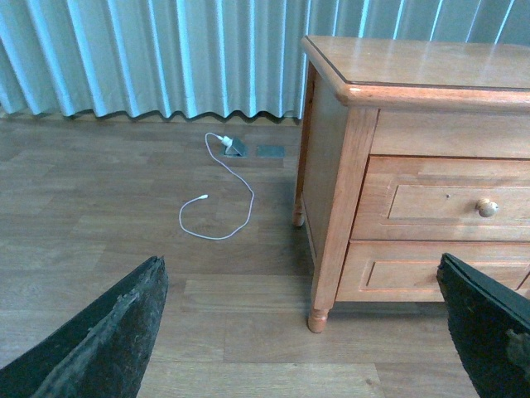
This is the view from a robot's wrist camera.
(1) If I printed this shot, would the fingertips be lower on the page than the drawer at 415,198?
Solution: yes
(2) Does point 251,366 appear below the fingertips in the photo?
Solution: yes
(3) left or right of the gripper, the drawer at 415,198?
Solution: right
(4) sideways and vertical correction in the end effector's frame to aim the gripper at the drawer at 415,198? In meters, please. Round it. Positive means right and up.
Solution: (0.21, -0.17)
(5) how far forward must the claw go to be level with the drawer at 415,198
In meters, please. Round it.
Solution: 0.34
